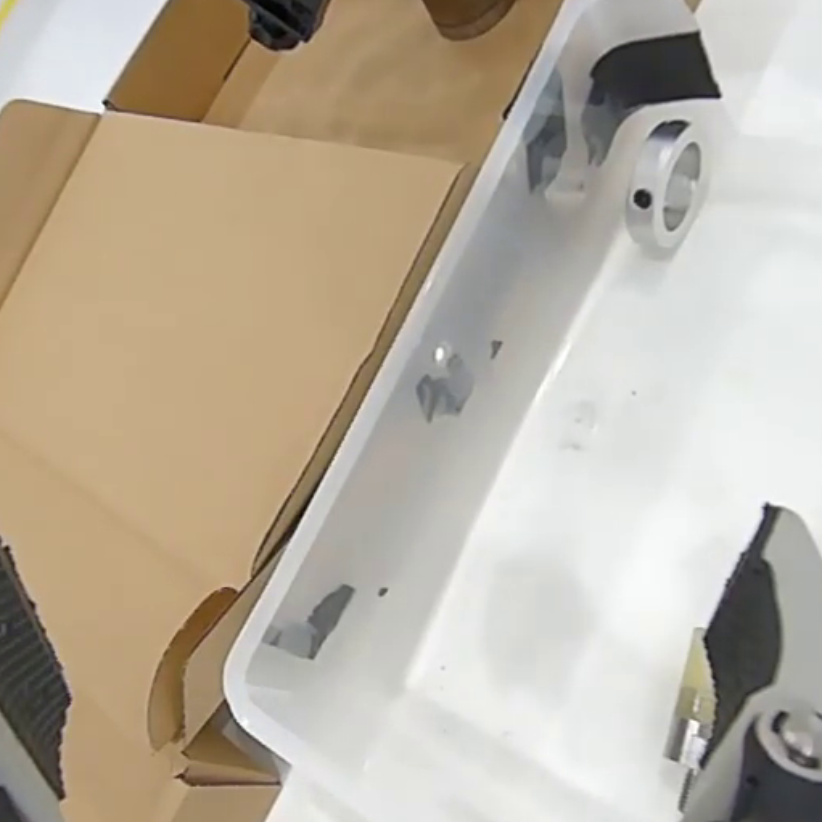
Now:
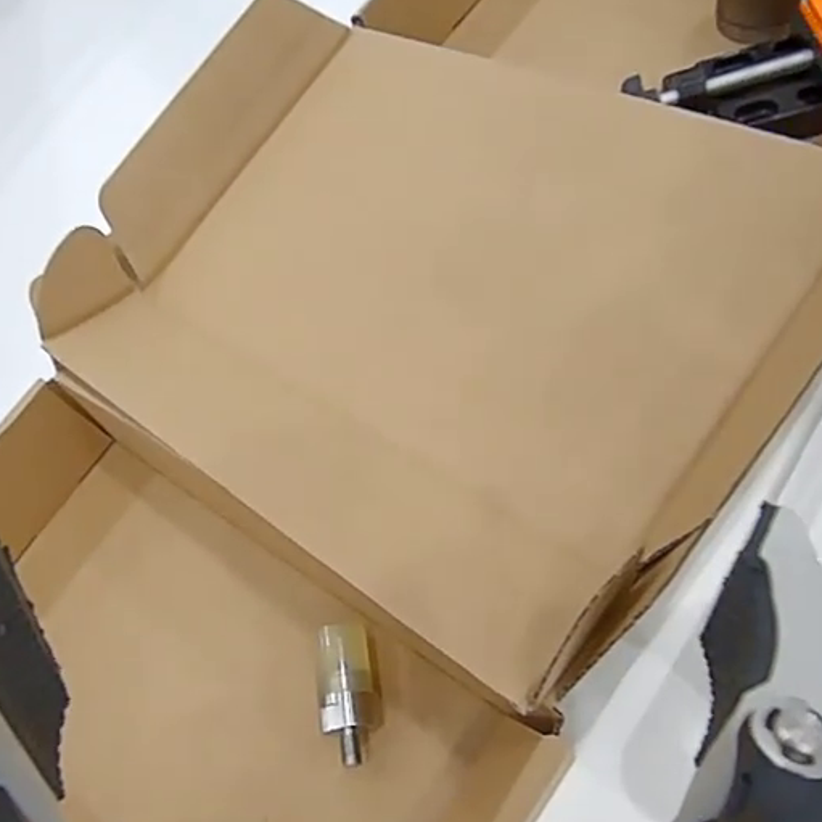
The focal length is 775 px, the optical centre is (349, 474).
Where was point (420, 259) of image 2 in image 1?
[138, 328]
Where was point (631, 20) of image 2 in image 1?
[366, 36]
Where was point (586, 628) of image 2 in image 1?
[174, 673]
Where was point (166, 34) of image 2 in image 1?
hidden
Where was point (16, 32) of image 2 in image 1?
hidden
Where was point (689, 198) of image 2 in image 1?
[334, 232]
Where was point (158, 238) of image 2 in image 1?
out of view
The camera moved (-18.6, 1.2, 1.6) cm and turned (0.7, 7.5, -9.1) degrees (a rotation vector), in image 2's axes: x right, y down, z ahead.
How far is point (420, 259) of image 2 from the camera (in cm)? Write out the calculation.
Match in image 1: (138, 328)
Lens distortion: small
With the camera's turn undone = (138, 328) rotated by (-0.7, -7.5, 9.1) degrees = (52, 291)
Disparity in x = 52 − 420 = -368 px
Pixels from centre = 52 − 349 = -297 px
Depth = (focal length × move right − pixels from centre × move ahead) ÷ disparity = (775 × (-18.6) − (-297) × 1.6) ÷ (-368) = (-14415 − (-475.2)) ÷ (-368) = -13939.8 ÷ (-368) = 37.9 cm
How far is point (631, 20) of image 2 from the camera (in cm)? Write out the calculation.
Match in image 1: (366, 36)
Lens distortion: too large to triangulate
Depth ≈ 47.3 cm
